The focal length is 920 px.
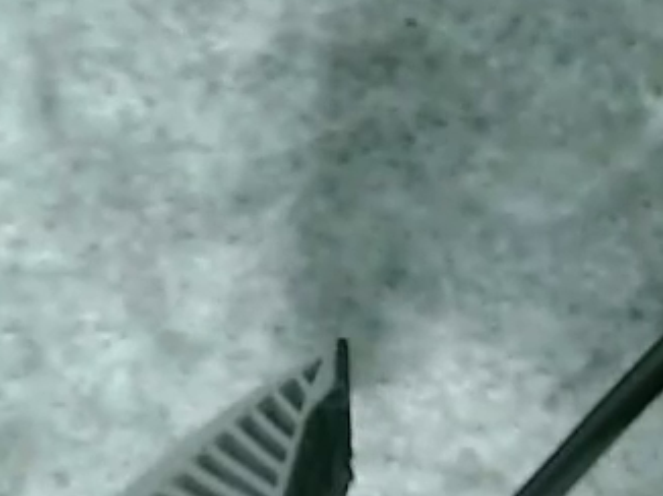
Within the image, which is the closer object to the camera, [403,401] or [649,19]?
[649,19]

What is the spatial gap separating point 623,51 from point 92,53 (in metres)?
0.061

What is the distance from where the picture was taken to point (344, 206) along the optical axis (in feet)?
0.372

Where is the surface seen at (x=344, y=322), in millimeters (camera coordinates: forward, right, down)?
(120, 2, 10)

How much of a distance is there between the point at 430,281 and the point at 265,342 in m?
0.023

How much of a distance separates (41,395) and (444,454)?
5.4cm

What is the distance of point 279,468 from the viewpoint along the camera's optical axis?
3.87 inches

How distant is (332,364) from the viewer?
0.370 feet

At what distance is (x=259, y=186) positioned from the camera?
0.113 m

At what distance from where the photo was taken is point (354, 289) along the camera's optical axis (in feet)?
0.387

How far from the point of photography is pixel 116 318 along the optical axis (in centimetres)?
12.2

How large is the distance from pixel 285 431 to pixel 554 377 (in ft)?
0.128

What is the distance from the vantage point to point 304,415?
0.340 feet

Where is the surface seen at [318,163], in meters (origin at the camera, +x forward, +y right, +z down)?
(0.111, -0.002, -0.010)

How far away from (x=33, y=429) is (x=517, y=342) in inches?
2.58

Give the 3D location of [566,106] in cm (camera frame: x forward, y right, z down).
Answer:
(10.6, 2.8, -1.7)

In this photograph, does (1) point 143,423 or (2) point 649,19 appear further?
(1) point 143,423

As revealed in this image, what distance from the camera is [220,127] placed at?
11.0 centimetres

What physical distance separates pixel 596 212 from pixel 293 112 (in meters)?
0.039

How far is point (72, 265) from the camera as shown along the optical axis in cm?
11.9
